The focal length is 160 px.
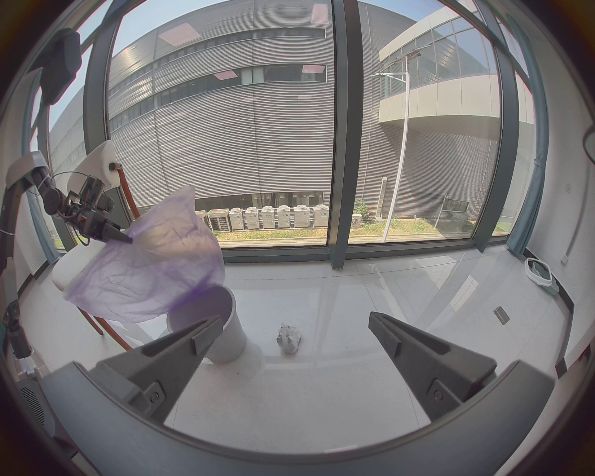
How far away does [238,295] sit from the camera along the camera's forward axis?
0.727m

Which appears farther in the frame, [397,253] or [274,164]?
[397,253]

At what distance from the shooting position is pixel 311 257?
0.920 m

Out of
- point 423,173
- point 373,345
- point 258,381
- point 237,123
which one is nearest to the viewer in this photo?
point 258,381

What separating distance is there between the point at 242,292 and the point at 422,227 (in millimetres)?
1219

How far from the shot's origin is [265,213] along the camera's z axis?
898 mm

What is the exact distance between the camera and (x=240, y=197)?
83.8cm

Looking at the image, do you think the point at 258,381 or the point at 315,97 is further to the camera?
the point at 315,97

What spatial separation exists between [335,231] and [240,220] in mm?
537

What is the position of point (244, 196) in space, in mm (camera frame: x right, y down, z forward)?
(-283, -225, 837)

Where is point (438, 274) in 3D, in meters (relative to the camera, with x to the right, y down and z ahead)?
(0.876, 0.223, 0.782)

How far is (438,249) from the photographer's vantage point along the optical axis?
0.962 m

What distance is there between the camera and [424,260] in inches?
35.36

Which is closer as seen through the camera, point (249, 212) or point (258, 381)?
point (258, 381)

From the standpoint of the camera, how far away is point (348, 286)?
0.765 metres

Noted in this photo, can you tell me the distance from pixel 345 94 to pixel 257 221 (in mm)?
759

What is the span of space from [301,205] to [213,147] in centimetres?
55.4

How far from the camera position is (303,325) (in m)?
0.594

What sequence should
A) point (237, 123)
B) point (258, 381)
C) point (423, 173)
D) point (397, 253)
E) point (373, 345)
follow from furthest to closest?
point (397, 253) > point (423, 173) > point (237, 123) > point (373, 345) > point (258, 381)

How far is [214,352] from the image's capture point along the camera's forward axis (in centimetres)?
39.8

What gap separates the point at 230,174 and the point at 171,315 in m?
0.680

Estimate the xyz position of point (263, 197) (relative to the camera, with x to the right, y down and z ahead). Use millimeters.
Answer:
(-180, -220, 846)

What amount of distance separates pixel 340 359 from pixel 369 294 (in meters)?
0.343
